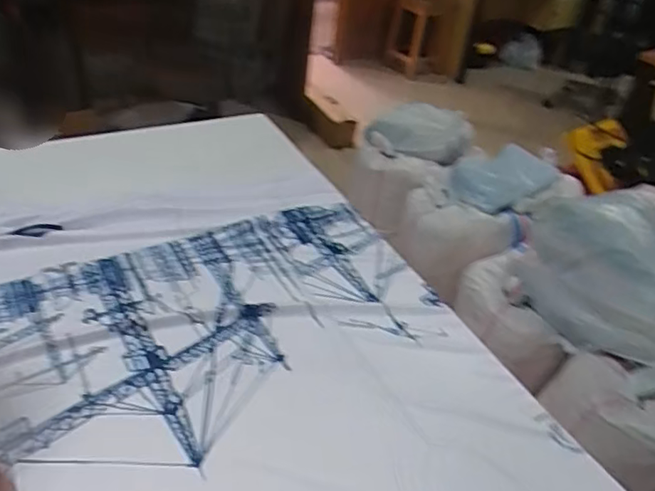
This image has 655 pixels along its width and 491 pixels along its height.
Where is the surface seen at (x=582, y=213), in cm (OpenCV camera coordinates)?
(53.9, -6.9, 118.1)

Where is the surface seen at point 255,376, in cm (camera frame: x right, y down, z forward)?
(-9.9, 18.1, 76.4)

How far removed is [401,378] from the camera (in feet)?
2.501

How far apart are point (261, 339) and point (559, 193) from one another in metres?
1.085

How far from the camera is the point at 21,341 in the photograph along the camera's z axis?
765mm

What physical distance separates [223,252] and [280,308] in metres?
0.166

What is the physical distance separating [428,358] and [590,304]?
1.822ft

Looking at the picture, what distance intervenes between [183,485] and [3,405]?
0.843 feet

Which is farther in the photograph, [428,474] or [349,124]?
[349,124]

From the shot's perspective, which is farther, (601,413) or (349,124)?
(349,124)

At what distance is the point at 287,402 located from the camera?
2.395 feet

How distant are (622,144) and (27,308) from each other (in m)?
2.324

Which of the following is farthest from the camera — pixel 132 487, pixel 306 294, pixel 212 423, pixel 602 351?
pixel 602 351

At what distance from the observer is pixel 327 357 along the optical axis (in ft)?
2.601

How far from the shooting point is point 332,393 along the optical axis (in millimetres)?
741

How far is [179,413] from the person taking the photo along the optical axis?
706 mm

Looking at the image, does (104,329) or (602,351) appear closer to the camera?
(104,329)

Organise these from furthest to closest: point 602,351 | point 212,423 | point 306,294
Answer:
point 602,351 > point 306,294 > point 212,423

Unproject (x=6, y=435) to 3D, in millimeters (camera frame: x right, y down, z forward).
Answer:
(-384, 227, 662)

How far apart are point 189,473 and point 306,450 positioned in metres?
0.139

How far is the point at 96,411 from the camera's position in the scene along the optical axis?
2.277 ft

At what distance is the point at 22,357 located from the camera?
745 millimetres

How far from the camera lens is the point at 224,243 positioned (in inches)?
38.21
